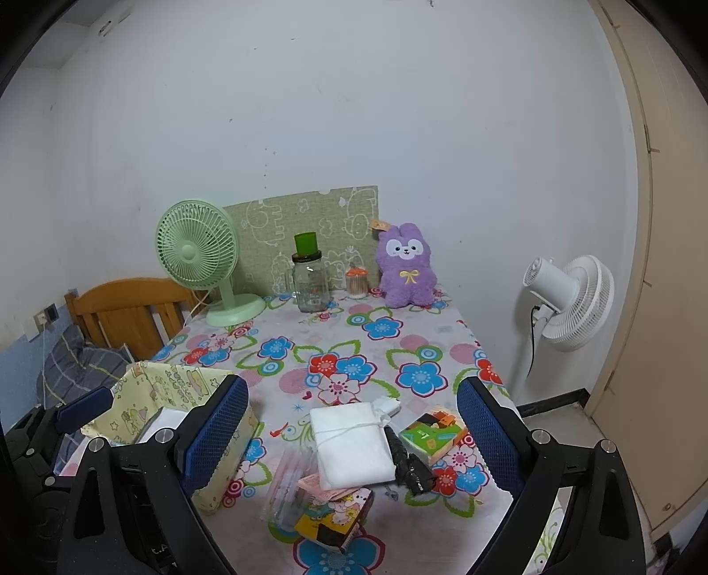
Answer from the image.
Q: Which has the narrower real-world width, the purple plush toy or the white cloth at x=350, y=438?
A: The white cloth
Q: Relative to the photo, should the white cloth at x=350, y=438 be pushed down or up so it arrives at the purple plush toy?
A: Up
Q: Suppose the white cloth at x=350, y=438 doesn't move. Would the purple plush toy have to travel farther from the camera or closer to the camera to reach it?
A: Closer
